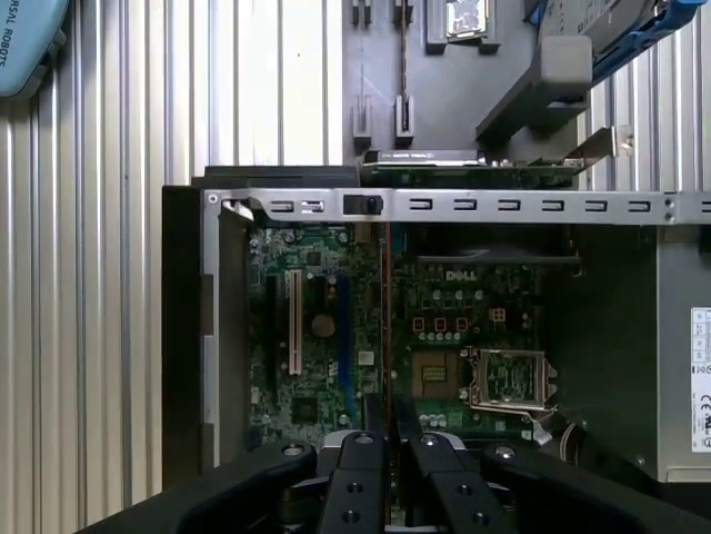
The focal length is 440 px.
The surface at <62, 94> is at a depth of 38.9 cm.
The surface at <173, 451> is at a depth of 21.8 cm.
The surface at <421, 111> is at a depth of 38.3 cm.
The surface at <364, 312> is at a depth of 37.5 cm.
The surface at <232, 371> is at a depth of 33.7 cm.
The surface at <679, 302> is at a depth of 23.4 cm.
